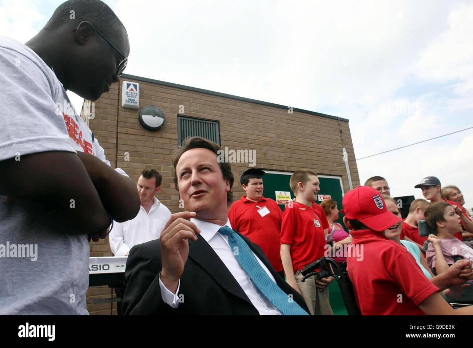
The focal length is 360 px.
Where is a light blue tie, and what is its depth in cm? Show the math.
Position in the image: (261, 275)
Opposite edges: (221, 227), (294, 315)
Size in pixels = √((294 − 221)² + (315 − 227)²) = 114 px
True size ≈ 42.9 cm
Distance from the camera = focal length × true size ÷ size in pixels = 360 × 42.9 ÷ 114 = 135.5 cm
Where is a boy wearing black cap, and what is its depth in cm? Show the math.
Position in the image: (258, 218)
Opposite edges: (243, 171), (282, 277)
Size in pixels = √((282 − 243)² + (277 − 171)²) = 113 px
True size ≈ 87.3 cm
Distance from the camera = focal length × true size ÷ size in pixels = 360 × 87.3 ÷ 113 = 278.1 cm
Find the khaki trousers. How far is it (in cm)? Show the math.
Position in the image: (314, 296)
Opposite edges: (296, 272), (328, 315)
Size in pixels = √((328 − 296)² + (315 − 272)²) = 54 px
True size ≈ 34.9 cm
Distance from the camera = focal length × true size ÷ size in pixels = 360 × 34.9 ÷ 54 = 232.7 cm
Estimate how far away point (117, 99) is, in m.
3.66
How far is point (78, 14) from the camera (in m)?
1.04
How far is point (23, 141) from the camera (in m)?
0.78
